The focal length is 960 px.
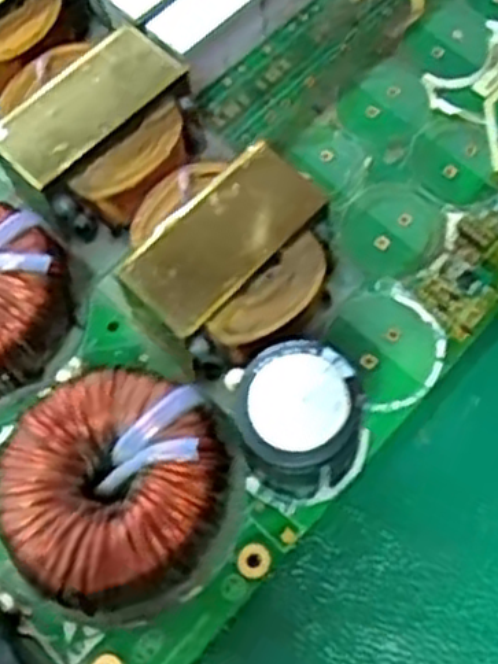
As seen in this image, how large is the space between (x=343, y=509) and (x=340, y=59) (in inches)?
5.29

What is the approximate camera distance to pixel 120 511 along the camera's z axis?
0.23m

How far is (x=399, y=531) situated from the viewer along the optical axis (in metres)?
0.24

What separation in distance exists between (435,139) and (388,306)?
0.179 feet

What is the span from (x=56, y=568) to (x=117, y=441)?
2.8 centimetres

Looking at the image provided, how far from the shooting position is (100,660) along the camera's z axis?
0.24 m

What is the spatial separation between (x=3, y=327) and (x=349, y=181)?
0.334 ft

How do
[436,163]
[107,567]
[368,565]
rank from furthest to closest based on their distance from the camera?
[436,163]
[368,565]
[107,567]

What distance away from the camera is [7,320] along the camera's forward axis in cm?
24.2

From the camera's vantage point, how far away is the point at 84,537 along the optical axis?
223 mm

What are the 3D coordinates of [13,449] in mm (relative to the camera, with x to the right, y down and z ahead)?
(-52, 25, 231)

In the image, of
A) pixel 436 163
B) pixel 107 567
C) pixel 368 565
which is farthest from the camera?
pixel 436 163

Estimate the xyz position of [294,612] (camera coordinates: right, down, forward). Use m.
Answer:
(0.012, 0.064, 0.242)

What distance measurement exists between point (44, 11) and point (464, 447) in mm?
169

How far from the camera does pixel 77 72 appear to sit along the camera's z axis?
0.26 metres

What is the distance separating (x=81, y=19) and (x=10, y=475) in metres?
0.14

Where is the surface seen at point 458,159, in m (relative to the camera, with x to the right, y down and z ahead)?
(0.062, -0.050, 0.274)

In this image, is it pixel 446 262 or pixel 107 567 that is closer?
pixel 107 567

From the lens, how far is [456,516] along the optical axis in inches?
9.70

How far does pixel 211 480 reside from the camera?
0.738ft

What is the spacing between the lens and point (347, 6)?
0.30 meters

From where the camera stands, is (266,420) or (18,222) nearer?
(266,420)

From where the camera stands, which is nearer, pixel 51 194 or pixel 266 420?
pixel 266 420
